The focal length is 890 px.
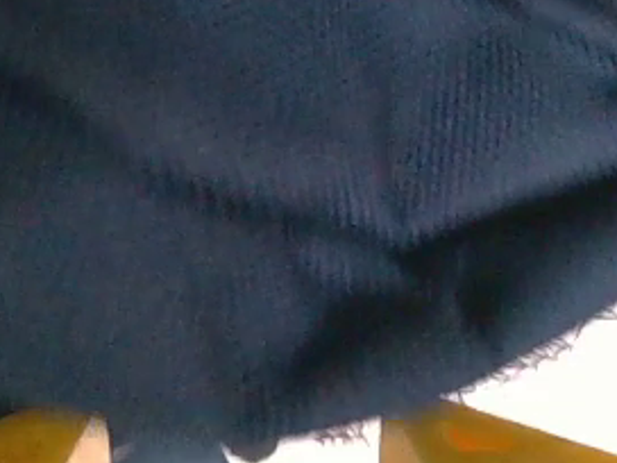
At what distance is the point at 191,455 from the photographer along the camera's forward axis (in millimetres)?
157

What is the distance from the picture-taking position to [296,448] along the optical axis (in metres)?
0.17

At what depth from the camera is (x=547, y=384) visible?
0.18m

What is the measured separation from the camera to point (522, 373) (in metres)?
0.18

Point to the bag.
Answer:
[64,21]

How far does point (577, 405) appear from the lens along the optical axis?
18.5 centimetres
